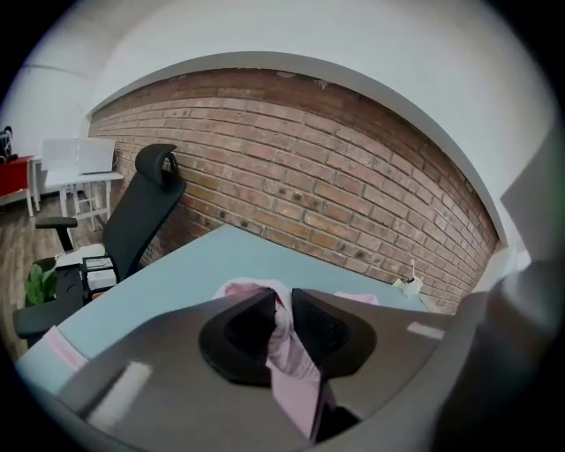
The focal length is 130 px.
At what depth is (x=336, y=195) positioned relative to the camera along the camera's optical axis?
0.471 meters

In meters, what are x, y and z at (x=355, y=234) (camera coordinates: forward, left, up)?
(0.495, -0.296, -0.041)

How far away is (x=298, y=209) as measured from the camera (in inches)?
19.80

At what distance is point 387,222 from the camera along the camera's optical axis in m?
0.464

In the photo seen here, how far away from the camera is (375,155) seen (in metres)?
0.413

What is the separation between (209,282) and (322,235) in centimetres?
41.9

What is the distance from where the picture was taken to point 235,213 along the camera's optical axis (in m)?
0.541

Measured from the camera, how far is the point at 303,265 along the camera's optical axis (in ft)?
1.501

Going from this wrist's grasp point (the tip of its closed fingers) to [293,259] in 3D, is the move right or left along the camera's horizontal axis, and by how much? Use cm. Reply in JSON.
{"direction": "right", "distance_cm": 3.5}

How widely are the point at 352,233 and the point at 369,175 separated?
23.6cm

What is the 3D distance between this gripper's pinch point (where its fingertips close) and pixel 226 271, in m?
0.248

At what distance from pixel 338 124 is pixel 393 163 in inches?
10.41

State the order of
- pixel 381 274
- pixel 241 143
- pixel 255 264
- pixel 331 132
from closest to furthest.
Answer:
pixel 255 264, pixel 331 132, pixel 241 143, pixel 381 274

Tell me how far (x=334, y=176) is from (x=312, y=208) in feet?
0.477

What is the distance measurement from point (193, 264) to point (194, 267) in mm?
13

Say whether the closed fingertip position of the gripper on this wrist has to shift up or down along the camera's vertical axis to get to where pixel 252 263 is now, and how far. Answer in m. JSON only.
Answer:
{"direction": "down", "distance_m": 0.060}

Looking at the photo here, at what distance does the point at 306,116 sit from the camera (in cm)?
41.3

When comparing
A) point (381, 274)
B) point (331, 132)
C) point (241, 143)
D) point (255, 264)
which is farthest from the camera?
point (381, 274)

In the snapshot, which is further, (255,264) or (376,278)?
(376,278)

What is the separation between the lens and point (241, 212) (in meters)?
0.536

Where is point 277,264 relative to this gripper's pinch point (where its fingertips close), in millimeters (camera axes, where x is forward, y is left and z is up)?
(303, 21, -75)

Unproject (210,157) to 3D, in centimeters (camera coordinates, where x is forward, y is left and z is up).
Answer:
(49.7, 30.4, 28.6)

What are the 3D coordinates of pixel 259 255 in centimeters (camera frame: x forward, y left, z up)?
(42.6, 7.1, -10.3)

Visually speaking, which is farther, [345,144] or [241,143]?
[241,143]

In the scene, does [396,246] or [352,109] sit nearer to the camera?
[352,109]

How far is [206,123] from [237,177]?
0.308 m

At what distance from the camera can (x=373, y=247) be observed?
496 mm
